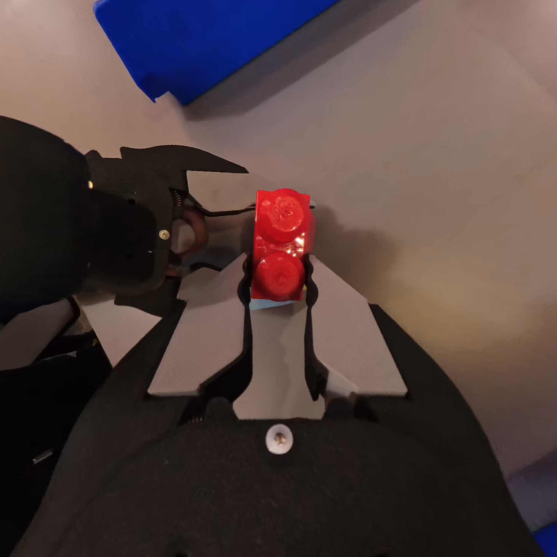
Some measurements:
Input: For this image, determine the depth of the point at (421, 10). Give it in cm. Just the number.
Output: 20.4
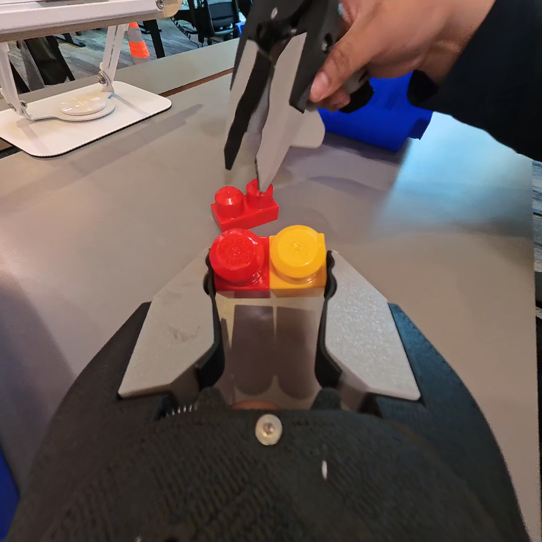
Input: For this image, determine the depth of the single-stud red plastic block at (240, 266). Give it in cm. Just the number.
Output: 10.6
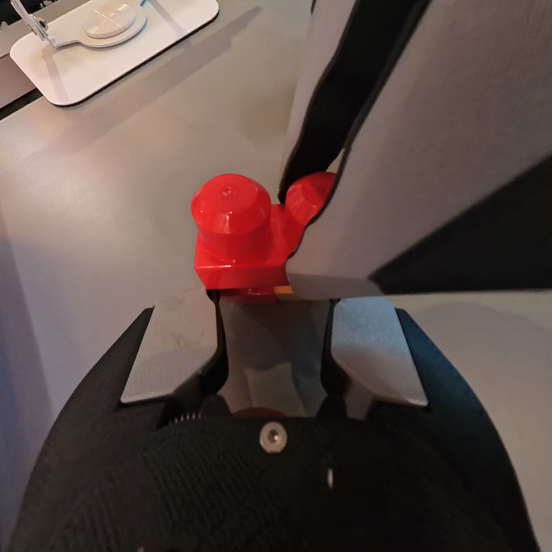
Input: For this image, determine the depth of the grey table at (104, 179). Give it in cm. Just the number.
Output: 20.8
